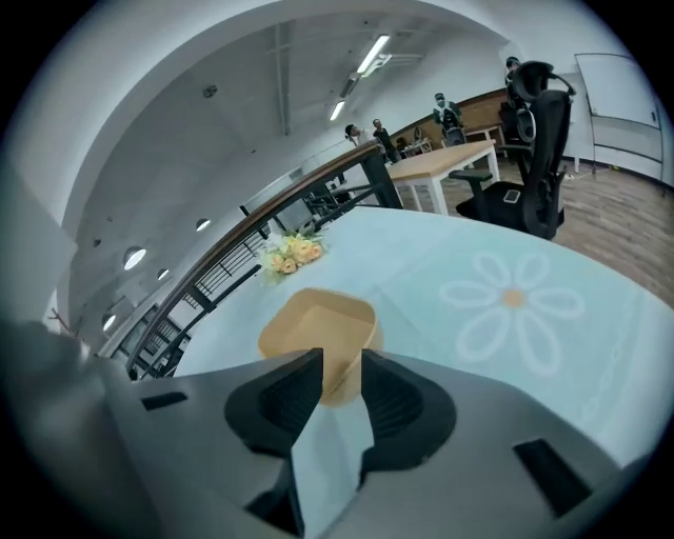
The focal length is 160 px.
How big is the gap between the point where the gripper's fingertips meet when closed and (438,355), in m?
0.10

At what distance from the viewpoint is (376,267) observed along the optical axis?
0.28m

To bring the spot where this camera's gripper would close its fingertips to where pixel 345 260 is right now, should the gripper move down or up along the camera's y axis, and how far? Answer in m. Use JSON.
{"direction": "up", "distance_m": 0.080}

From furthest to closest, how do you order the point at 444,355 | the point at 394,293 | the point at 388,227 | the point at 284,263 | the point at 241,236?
the point at 241,236
the point at 284,263
the point at 388,227
the point at 394,293
the point at 444,355

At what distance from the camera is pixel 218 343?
380 millimetres

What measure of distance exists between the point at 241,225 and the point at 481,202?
1.20 meters

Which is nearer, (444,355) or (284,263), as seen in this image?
(444,355)

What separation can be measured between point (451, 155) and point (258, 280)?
1320 mm

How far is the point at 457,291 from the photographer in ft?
0.53

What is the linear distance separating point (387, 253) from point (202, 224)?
635.8 centimetres

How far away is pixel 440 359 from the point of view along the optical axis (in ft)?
0.40

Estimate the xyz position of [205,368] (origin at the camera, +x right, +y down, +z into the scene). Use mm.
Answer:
(-357, 257, 310)

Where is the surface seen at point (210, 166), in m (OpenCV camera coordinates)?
(-3.823, -3.127, 3.403)

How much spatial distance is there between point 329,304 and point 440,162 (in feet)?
3.36

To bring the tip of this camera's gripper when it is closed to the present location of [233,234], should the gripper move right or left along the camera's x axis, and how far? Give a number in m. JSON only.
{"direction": "left", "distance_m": 0.524}

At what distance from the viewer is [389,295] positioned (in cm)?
21.5

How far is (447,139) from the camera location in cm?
255.3

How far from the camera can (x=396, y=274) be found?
0.784 ft

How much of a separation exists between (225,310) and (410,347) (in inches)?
27.86

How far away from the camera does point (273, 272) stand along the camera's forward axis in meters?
0.46

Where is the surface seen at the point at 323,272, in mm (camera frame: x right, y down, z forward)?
(-37, -1, 367)

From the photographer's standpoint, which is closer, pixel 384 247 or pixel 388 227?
pixel 384 247

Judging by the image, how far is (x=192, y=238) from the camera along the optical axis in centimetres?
478.9

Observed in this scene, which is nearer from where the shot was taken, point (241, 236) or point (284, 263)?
point (284, 263)

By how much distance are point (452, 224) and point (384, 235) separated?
146 mm

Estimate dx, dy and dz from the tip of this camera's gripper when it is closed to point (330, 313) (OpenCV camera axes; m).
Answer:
(-0.008, 0.008, 0.130)

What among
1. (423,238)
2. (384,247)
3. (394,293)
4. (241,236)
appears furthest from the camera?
(241,236)
